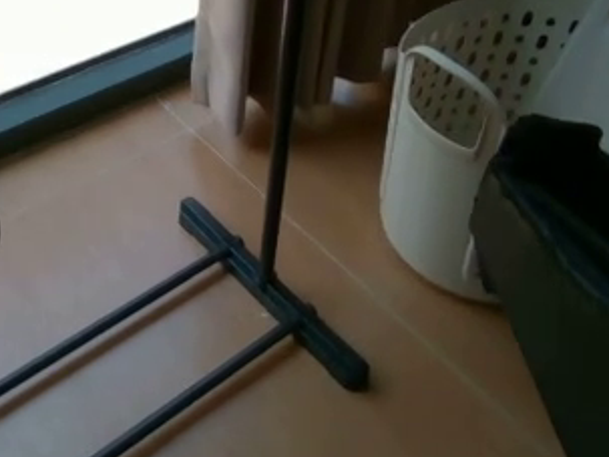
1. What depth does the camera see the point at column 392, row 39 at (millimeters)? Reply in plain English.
The estimated depth of the point at column 392, row 39 from the camera is 1337 mm.
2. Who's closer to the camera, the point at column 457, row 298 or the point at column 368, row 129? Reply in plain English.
In this photo, of the point at column 457, row 298 and the point at column 368, row 129, the one closer to the camera is the point at column 457, row 298.
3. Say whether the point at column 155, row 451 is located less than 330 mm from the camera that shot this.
no
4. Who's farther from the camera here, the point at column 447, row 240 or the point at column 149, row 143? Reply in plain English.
When the point at column 447, row 240 and the point at column 149, row 143 are compared by camera distance, the farther is the point at column 149, row 143.
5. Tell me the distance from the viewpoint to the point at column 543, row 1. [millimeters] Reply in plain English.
The camera sees the point at column 543, row 1 at a depth of 1046 mm.
